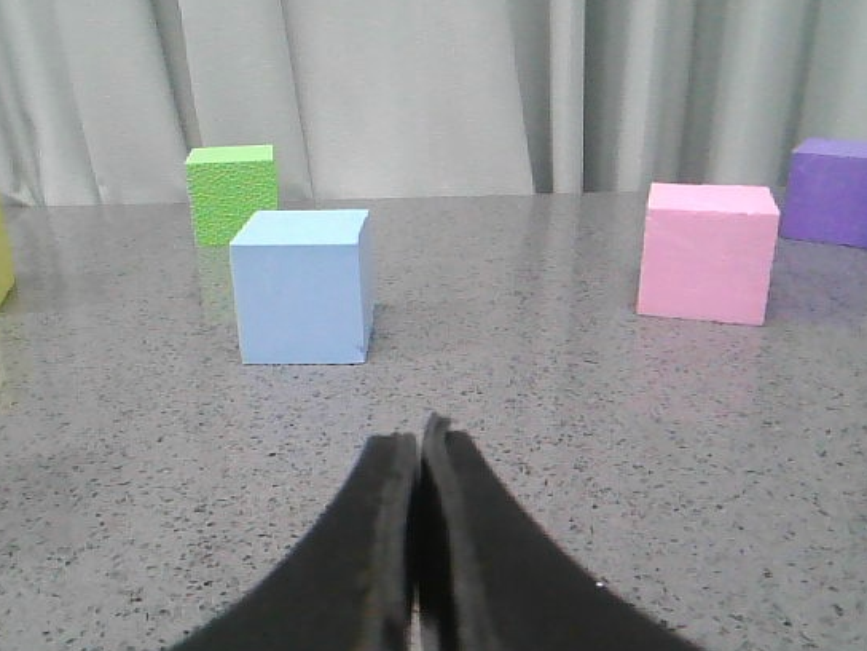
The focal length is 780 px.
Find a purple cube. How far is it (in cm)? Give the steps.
Position in the image: (839, 179)
Edges: (832, 242), (847, 141)
Size in the image = sqrt((847 - 832)**2 + (242 - 141)**2) = 102 px
Actual size ~ 6.9 cm
Distance = focal length * actual size / size in the image = 780 * 6.9 / 102 = 52.8 cm
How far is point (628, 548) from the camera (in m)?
0.247
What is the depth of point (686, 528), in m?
0.254
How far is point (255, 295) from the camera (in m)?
0.364
